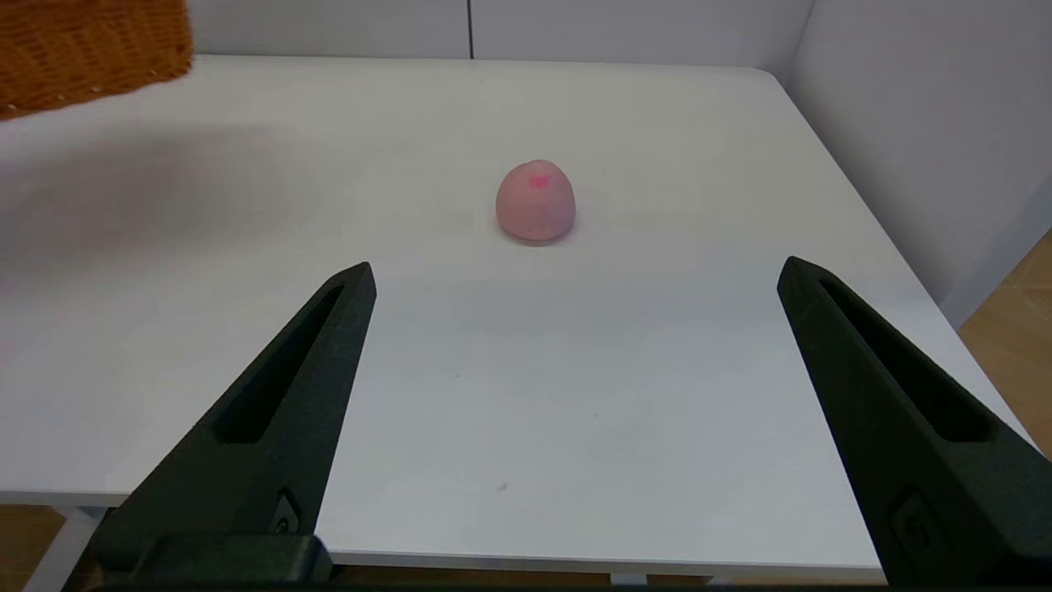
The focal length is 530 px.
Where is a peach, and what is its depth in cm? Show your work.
Location: (536, 201)
Edge pixels: (535, 160), (535, 245)
Span in the image = 245 - 160 = 85 px
True span ≈ 6.1 cm
Distance from the camera = focal length * true span / span in the image = 530 * 6.1 / 85 = 38.0 cm
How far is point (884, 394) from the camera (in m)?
0.085
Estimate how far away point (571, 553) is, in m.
0.234
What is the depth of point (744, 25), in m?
0.621
